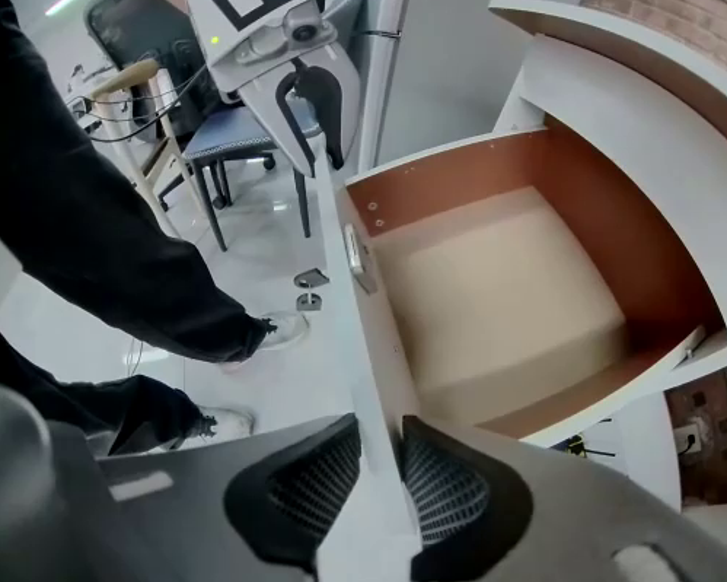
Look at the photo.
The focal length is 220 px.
| depth order the spot at (x=533, y=330) vs the spot at (x=337, y=410) - farther | the spot at (x=337, y=410) |
| deeper of the spot at (x=244, y=342) and the spot at (x=520, y=375) | the spot at (x=244, y=342) |
| the spot at (x=311, y=331) camera range | 67.6 centimeters |
| the spot at (x=398, y=276) depth from viewpoint | 27.4 centimeters |
| depth to the spot at (x=498, y=350) | 19.7 centimeters |
